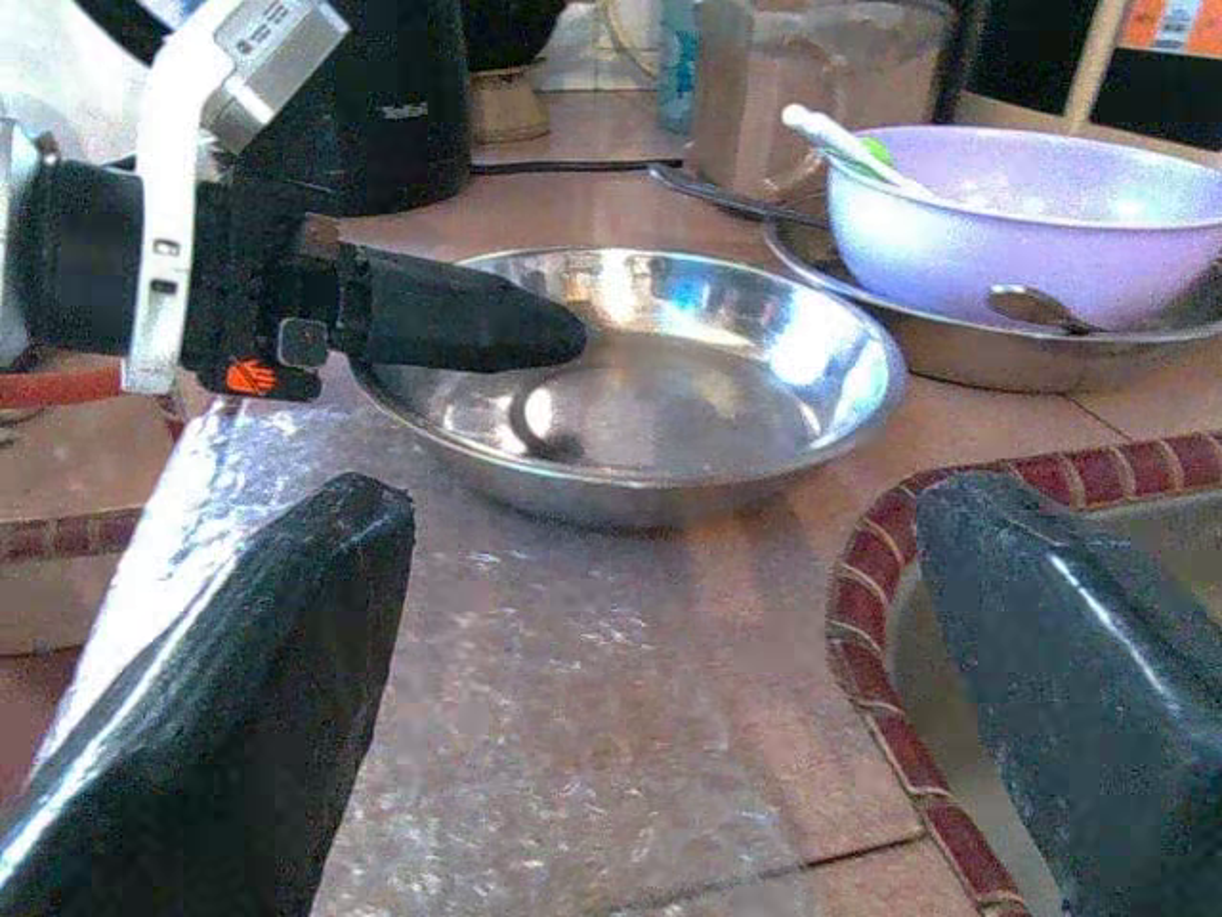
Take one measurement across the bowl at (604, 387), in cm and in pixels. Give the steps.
True size ≈ 14.3 cm
Edge pixels: (365, 387), (902, 387)
Size in the image = 902 − 365 = 537 px
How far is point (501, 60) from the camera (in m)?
0.597
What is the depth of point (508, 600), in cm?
18.0
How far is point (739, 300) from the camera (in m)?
0.278
